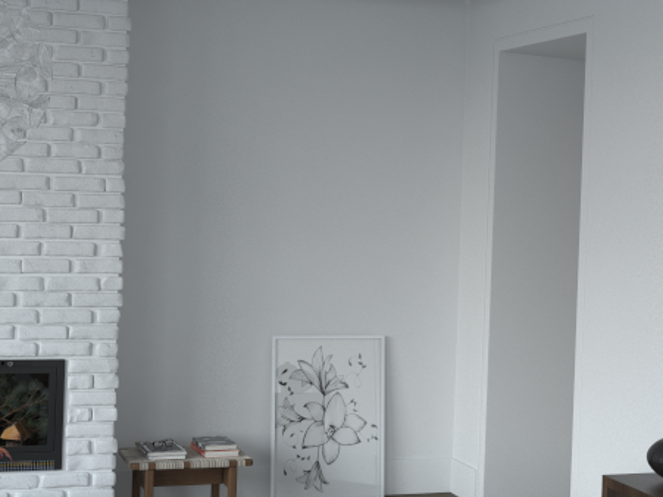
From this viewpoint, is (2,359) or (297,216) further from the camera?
(297,216)

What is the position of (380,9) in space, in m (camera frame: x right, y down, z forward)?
(0.27, -1.31, 7.11)

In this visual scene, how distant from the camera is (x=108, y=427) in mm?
6165

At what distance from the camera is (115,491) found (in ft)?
22.2

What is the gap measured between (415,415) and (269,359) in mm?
908

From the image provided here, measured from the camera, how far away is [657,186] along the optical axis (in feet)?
17.7

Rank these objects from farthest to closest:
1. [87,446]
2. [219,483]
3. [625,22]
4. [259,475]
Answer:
[259,475] > [219,483] > [87,446] > [625,22]

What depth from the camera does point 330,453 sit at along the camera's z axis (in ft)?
23.2

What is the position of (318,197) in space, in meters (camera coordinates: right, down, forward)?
(-0.07, -0.28, 7.05)

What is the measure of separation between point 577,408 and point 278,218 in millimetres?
1925

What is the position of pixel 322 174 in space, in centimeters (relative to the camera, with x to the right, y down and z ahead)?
(-5, -40, 705)

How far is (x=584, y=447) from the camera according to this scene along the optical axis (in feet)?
19.6

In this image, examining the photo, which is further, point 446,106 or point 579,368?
point 446,106

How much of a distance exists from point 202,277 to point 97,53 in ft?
4.59

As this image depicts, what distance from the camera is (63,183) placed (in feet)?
19.8

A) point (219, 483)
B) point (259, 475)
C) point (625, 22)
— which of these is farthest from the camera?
point (259, 475)

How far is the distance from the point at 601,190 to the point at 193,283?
2.24 m

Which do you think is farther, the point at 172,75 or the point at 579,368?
the point at 172,75

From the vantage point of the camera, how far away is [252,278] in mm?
6958

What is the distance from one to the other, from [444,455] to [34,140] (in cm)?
293

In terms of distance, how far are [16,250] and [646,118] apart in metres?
2.87

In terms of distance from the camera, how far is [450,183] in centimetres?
729

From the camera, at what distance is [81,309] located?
6.11m
